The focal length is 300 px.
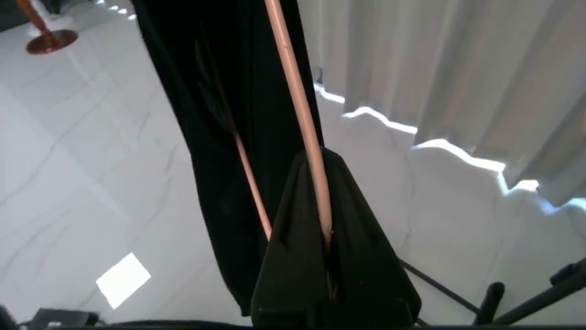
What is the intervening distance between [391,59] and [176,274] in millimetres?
1238

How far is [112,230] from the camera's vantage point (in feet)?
4.028

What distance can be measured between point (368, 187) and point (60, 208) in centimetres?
137.8

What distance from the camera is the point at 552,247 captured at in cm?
105.9

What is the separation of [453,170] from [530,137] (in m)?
0.302

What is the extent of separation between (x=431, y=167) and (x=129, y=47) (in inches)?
86.75

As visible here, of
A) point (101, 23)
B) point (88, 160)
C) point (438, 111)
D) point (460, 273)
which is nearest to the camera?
point (460, 273)

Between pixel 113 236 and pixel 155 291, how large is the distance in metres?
0.330

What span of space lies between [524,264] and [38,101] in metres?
2.641

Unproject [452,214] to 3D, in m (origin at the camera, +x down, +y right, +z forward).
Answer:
(0.195, 0.646, 1.181)

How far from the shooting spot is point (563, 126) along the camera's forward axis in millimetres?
983

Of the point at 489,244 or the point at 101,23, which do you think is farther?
the point at 101,23

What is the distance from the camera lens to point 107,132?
160.9 cm

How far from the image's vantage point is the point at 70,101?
1.800 metres

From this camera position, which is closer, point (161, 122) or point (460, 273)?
point (460, 273)

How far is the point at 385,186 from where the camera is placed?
129.3 cm

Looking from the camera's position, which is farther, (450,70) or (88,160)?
(88,160)

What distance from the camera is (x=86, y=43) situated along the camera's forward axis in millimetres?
2242

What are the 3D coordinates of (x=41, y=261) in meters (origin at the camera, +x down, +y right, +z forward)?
(0.382, -0.994, 1.152)

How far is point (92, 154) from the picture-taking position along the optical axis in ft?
4.950

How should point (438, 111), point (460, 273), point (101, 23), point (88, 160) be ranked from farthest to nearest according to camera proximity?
point (101, 23) → point (88, 160) → point (438, 111) → point (460, 273)

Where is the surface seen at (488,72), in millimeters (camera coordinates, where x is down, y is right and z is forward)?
(-335, 711, 1058)

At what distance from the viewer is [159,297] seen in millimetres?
1044
